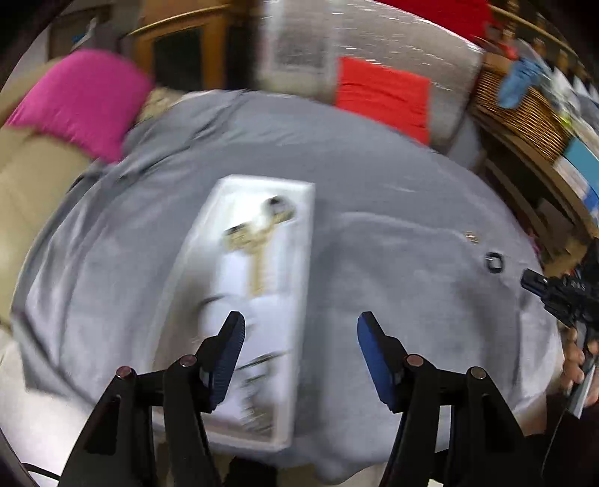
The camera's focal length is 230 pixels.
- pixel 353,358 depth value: 22.9 centimetres
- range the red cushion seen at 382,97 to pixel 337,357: 91.7 centimetres
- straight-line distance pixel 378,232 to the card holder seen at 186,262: not in view
